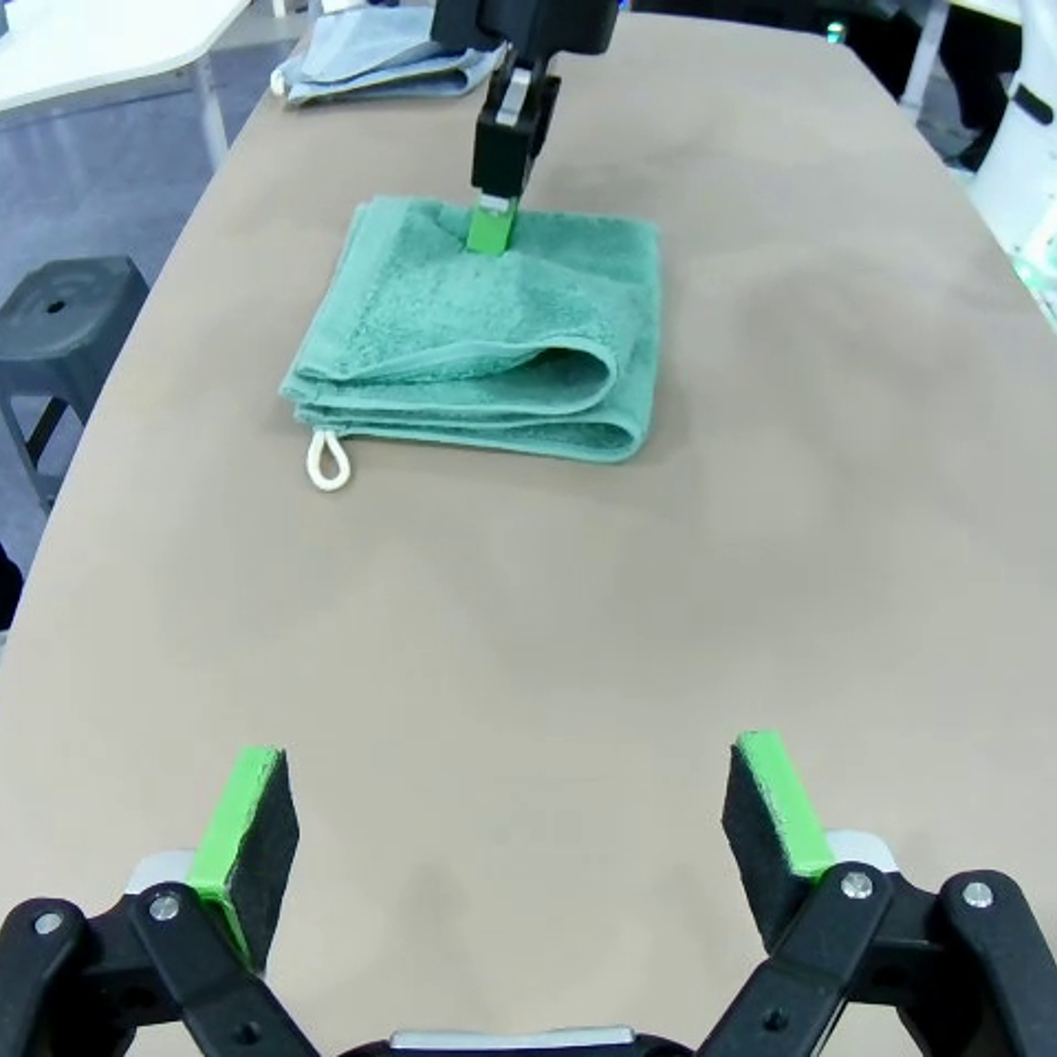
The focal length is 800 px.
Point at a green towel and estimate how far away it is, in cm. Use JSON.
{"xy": [522, 351], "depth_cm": 35.9}
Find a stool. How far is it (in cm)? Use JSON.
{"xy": [53, 342], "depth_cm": 111.8}
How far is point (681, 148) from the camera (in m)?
0.546
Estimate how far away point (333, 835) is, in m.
0.272
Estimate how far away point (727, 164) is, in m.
0.537
